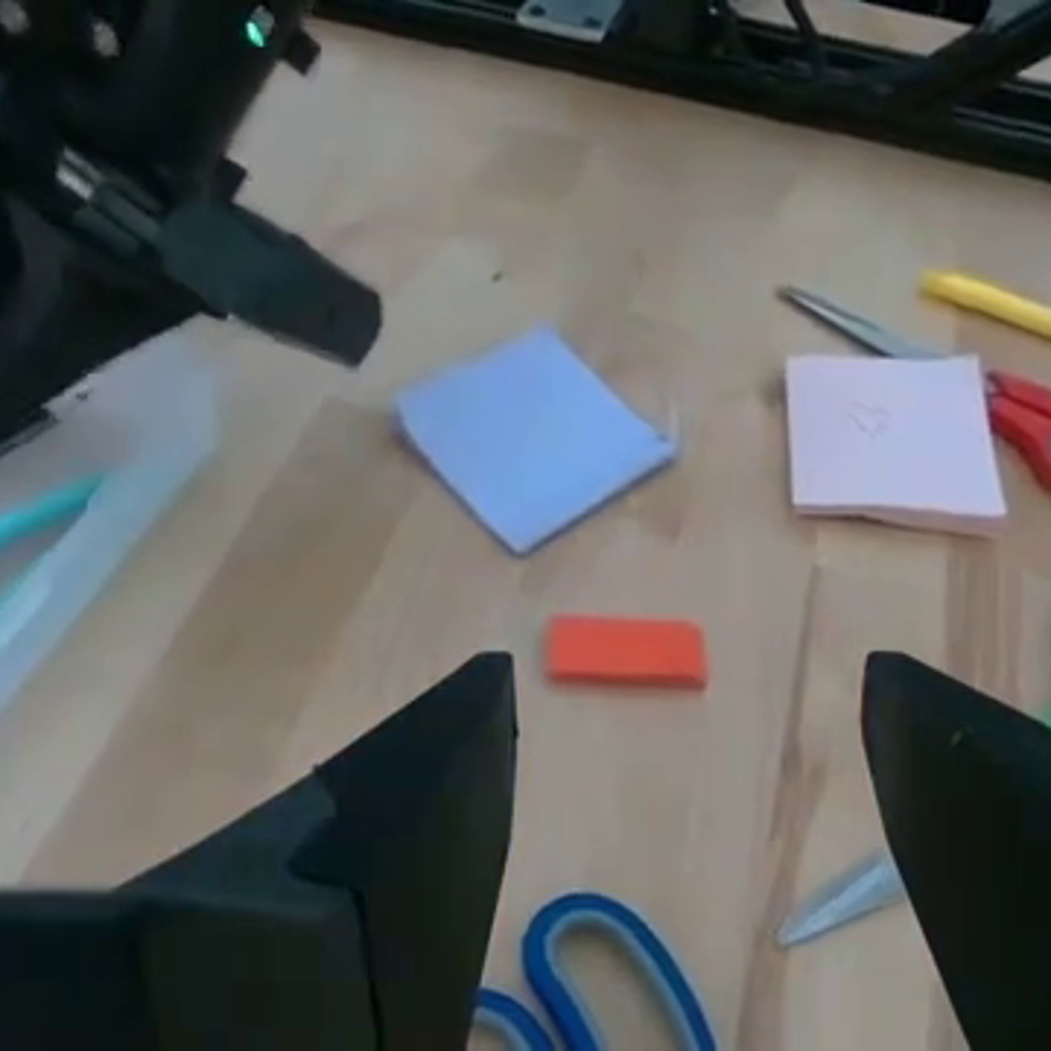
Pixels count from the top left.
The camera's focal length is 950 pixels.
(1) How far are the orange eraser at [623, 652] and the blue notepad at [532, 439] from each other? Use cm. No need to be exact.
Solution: Around 9 centimetres.
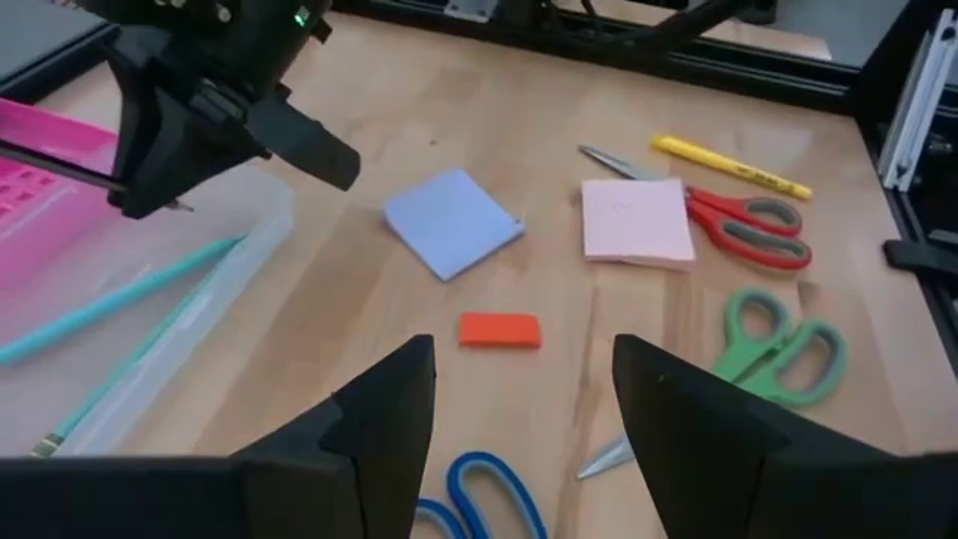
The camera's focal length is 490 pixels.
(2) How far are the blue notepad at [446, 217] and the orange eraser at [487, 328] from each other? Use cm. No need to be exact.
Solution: Around 10 centimetres.
